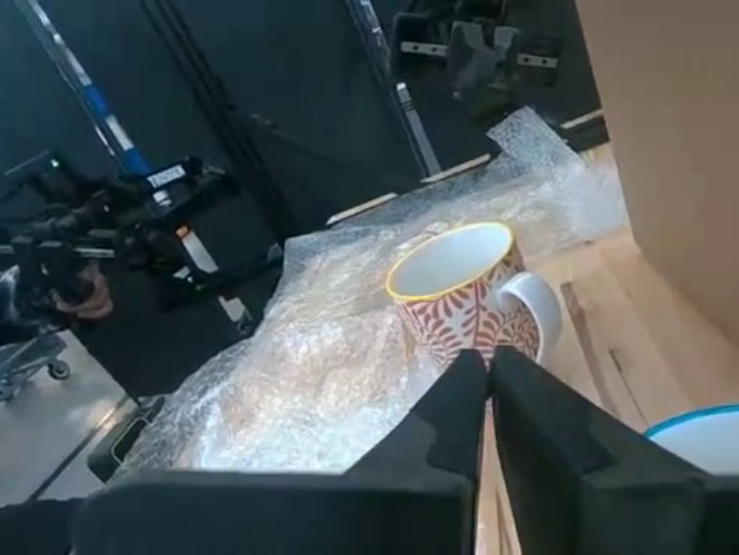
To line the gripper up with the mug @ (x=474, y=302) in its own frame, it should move 0.9 centimeters right and 5.0 centimeters down.
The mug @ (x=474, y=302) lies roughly 16.0 centimeters from the fingertips.
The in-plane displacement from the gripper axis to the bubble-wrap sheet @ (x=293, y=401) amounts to 13.9 centimeters left and 19.8 centimeters down.
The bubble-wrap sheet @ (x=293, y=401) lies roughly 36.7 centimeters from the fingertips.
